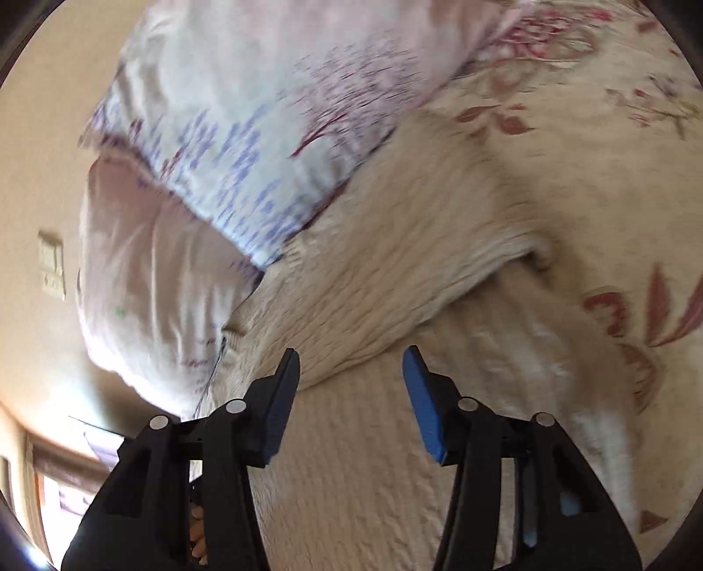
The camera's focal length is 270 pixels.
pixel <570, 194> / the pillow seen at <220, 145> distance:
282 mm.
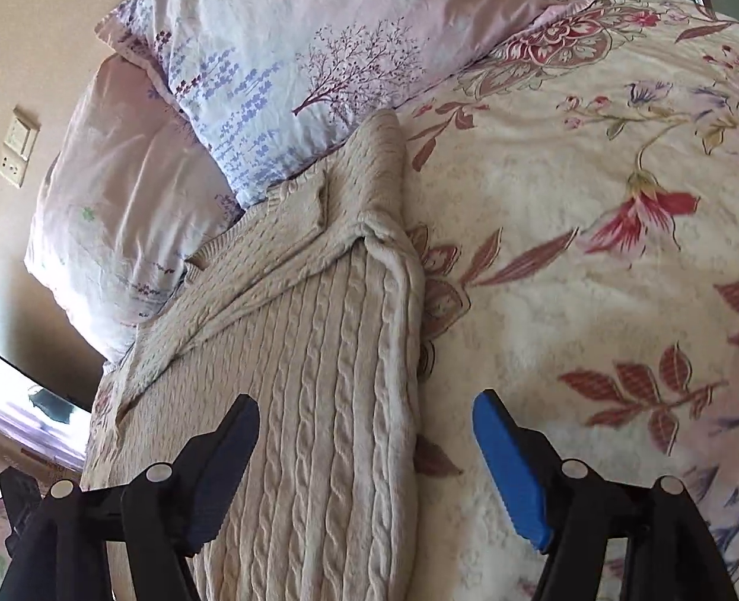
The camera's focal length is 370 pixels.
pixel <467, 13> / pixel <149, 237> distance:
476 mm.
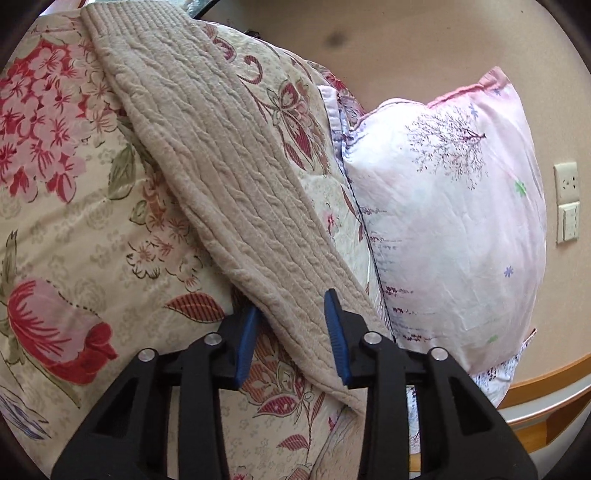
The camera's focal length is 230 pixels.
pixel <282, 120> / pixel <270, 197> distance:
80 mm.
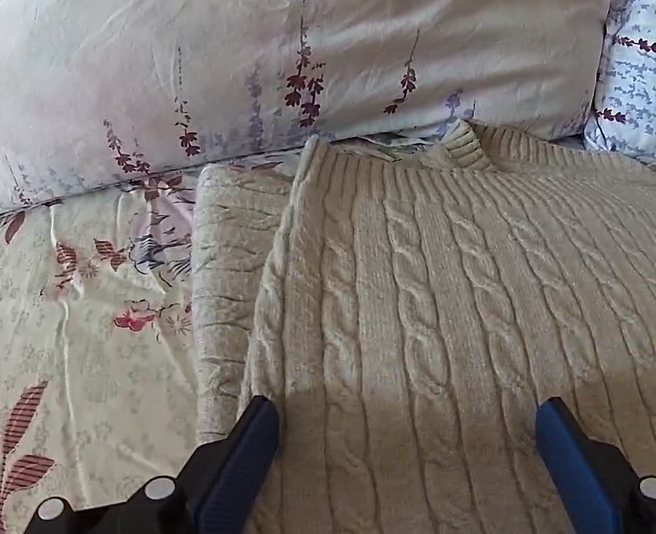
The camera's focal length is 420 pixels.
pixel <309, 120> / pixel <347, 470> distance:
180 mm.
